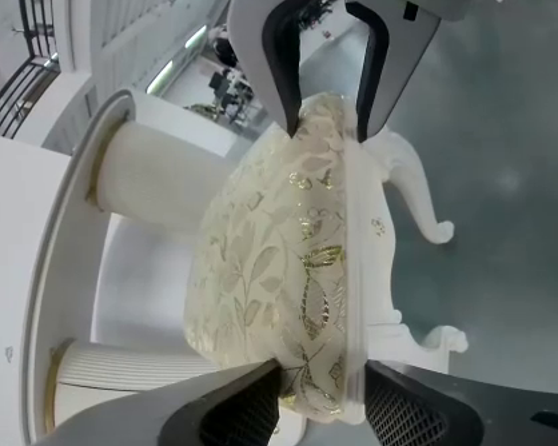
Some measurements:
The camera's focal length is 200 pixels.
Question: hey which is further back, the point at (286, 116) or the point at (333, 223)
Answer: the point at (286, 116)

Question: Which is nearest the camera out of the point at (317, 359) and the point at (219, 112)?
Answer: the point at (317, 359)

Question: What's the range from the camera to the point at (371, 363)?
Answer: 79 millimeters

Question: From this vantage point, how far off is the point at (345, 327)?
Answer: 88 millimeters

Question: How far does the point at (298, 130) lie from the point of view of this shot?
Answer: 150 millimeters

